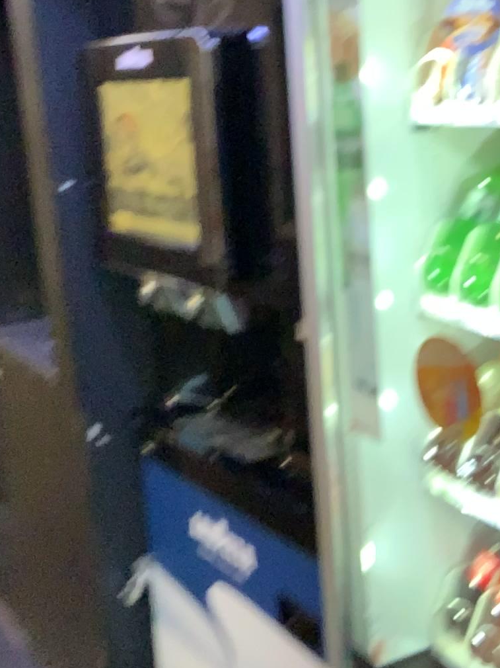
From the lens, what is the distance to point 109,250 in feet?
6.21

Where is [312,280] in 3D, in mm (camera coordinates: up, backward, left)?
(73, -1446, -85)

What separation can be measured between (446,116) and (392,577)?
711mm

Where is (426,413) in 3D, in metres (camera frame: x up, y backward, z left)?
(-0.10, -1.34, -0.22)

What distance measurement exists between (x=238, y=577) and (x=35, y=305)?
941 mm

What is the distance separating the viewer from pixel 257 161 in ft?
5.26

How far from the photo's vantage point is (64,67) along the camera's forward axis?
2028 mm

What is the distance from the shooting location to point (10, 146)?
255cm

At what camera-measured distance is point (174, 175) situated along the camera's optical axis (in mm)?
1720

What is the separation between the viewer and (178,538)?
6.76 feet

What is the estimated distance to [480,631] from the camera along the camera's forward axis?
159 centimetres

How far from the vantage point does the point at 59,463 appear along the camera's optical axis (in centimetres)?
221

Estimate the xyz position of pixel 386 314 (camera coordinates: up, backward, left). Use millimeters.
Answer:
(28, -1556, -199)

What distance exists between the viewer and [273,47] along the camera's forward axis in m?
1.40

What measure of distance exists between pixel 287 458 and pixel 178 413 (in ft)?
1.96
